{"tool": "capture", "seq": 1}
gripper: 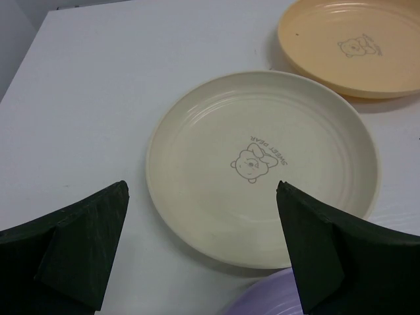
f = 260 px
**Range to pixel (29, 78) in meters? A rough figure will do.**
Roughly 0.36 meters

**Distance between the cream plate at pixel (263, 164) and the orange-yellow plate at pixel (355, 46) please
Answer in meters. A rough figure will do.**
Roughly 0.21 meters

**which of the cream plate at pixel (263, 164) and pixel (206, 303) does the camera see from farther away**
The cream plate at pixel (263, 164)

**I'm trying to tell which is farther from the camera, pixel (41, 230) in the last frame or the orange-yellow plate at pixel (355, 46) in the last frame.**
The orange-yellow plate at pixel (355, 46) in the last frame

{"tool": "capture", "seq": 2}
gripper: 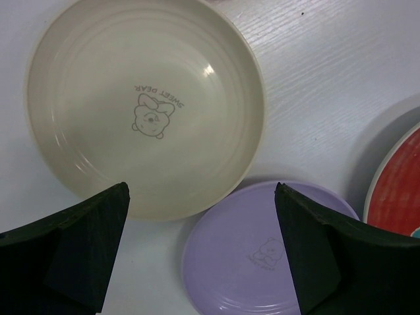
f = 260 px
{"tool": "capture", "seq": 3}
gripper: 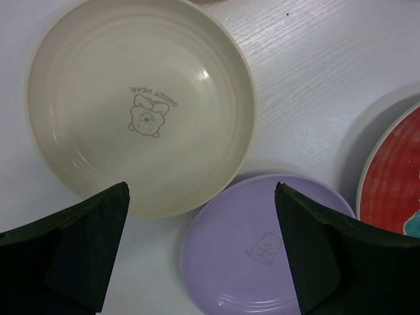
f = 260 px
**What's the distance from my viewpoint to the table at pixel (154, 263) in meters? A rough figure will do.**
Roughly 0.29 meters

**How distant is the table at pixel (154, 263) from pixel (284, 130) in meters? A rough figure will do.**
Roughly 0.21 meters

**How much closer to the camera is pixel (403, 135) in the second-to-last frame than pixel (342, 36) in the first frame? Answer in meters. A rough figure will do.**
0.06 meters

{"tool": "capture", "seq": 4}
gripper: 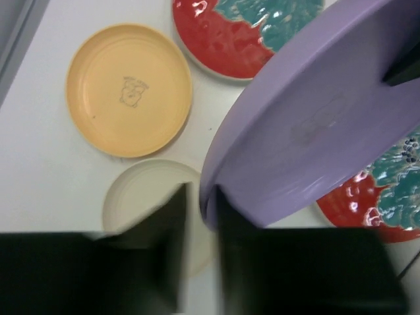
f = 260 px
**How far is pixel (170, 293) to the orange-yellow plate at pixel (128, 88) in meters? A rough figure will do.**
Roughly 0.38 meters

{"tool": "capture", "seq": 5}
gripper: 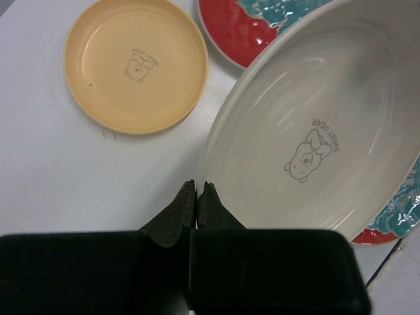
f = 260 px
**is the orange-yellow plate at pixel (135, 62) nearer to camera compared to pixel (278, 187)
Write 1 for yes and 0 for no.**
0

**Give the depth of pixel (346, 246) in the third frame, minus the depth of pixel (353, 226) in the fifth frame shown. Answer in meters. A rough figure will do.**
-0.14 meters

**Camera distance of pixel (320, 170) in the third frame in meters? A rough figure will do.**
Roughly 0.28 meters

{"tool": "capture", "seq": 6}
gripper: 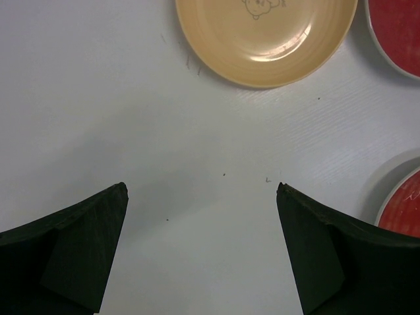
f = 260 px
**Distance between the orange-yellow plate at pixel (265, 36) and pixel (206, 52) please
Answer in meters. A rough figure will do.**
Roughly 0.07 meters

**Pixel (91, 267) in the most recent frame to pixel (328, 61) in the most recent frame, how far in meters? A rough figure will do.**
Roughly 0.33 meters

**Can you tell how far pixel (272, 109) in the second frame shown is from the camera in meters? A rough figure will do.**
Roughly 0.25 meters

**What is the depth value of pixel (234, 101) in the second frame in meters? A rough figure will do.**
Roughly 0.24 meters

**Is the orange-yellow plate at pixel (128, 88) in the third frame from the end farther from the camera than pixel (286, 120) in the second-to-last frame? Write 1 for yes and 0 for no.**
1

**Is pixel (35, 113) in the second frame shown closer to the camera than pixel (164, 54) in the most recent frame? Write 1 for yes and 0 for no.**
1

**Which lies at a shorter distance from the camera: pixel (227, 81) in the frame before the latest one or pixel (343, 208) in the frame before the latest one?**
Pixel (343, 208) in the frame before the latest one

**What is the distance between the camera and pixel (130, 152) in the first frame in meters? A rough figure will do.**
Roughly 0.27 meters

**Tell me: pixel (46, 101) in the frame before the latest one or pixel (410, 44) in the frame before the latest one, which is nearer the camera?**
Pixel (410, 44) in the frame before the latest one

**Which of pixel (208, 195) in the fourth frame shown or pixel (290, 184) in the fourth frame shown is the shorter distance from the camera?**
Pixel (208, 195) in the fourth frame shown

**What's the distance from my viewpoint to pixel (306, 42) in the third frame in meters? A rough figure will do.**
Roughly 0.24 meters

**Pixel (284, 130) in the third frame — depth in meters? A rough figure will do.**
Roughly 0.26 meters

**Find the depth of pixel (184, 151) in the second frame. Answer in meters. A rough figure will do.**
Roughly 0.25 meters

